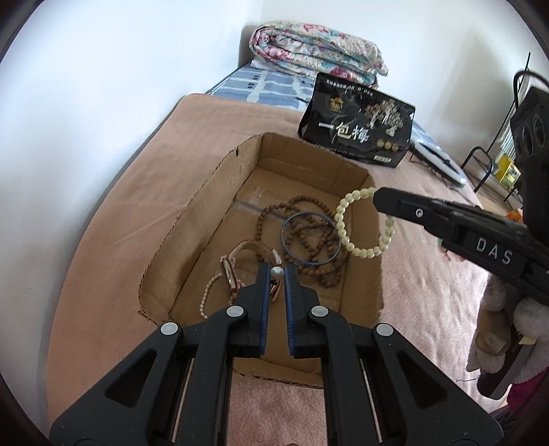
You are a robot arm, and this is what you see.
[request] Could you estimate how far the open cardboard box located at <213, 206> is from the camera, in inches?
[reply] 8.5 in
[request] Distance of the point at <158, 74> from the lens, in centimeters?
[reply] 29.5 cm
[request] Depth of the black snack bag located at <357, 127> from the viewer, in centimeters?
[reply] 36.3 cm
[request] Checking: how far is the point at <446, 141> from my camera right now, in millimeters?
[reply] 1492 mm
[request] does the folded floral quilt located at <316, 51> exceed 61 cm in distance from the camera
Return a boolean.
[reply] true
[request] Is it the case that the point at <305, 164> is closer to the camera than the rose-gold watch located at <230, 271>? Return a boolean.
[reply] false
